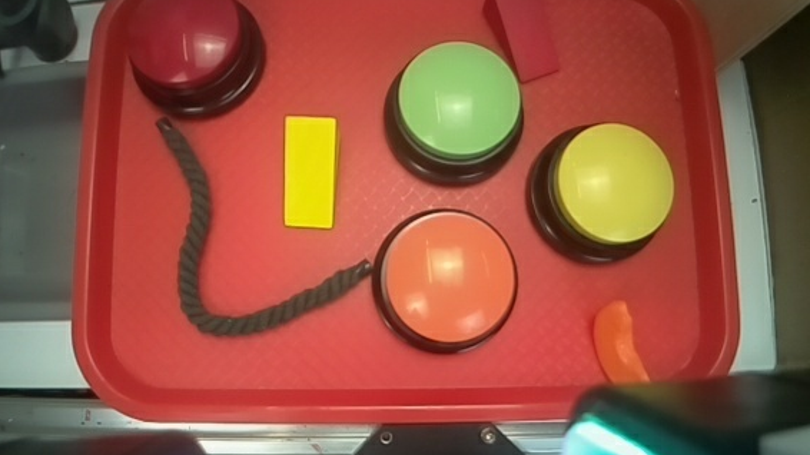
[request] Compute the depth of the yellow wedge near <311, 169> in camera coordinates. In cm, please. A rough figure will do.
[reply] 28 centimeters.
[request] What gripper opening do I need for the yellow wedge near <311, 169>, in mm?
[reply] 31 millimeters.
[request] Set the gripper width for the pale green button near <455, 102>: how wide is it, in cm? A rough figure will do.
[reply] 7 centimeters.
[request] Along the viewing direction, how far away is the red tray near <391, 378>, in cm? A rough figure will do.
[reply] 29 centimeters.
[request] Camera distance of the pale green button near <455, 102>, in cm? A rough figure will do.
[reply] 27 centimeters.
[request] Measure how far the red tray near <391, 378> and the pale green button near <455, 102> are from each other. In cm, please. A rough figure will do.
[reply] 17 centimeters.
